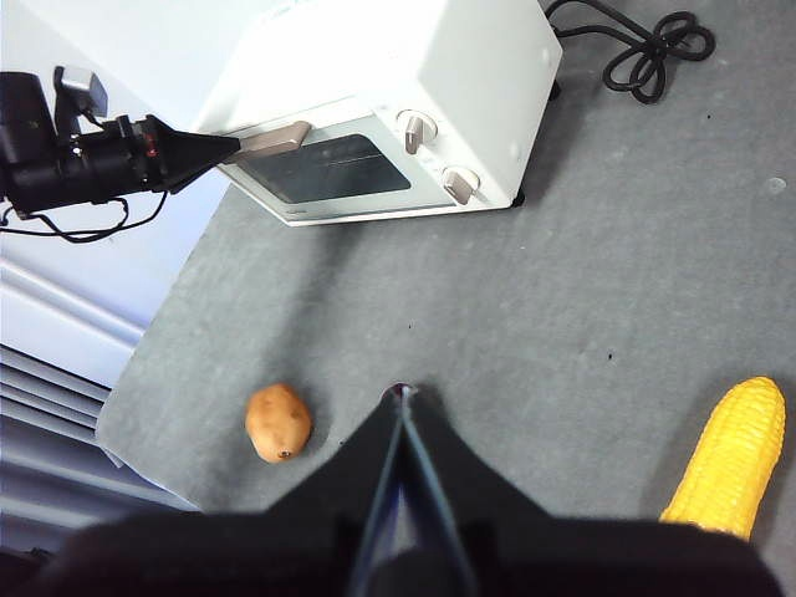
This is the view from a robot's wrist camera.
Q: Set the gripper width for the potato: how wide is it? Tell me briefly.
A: In reality, the potato is 63 mm wide.
